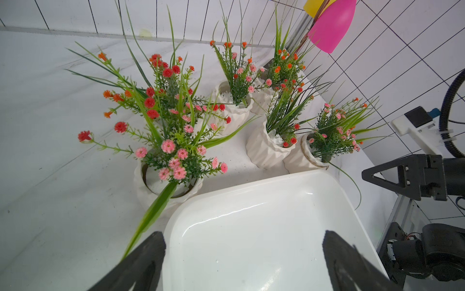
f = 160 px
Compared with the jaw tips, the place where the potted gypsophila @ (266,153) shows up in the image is higher.
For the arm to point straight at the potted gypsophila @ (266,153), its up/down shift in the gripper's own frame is 3 in down.
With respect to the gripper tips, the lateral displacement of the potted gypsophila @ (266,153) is 2 in right.
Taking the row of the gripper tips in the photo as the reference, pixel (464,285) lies below it.
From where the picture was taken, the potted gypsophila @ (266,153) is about 13 in away.
